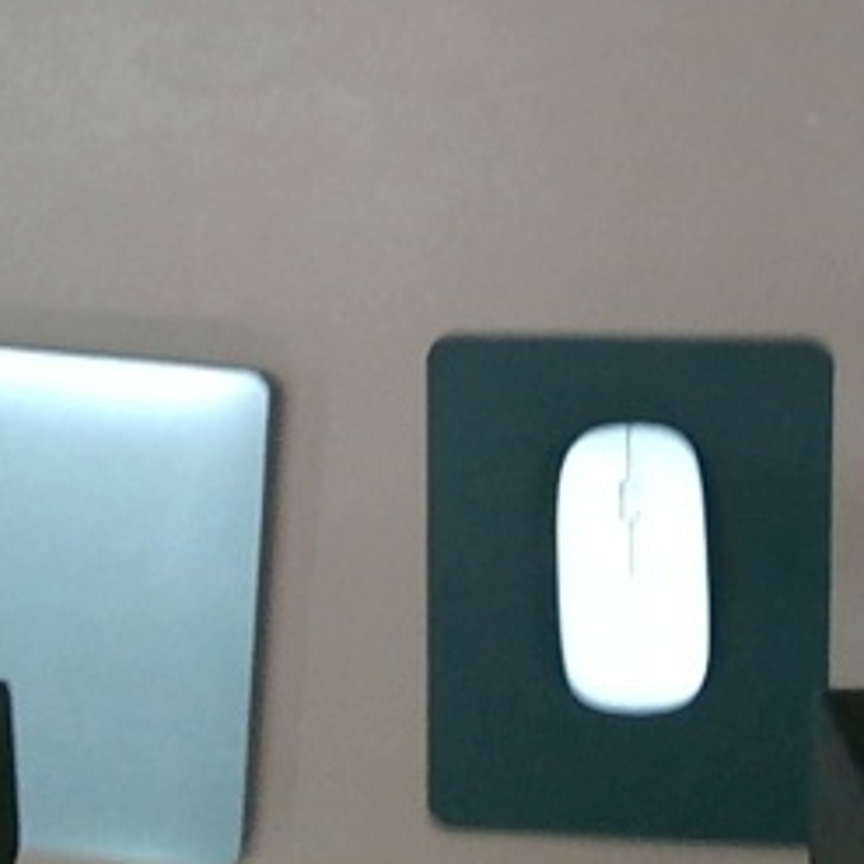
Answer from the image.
- the white mouse end-to-end length: 11.5 centimetres
- true width of the white mouse: 5.7 centimetres
- lens-to-white mouse distance: 53.2 centimetres
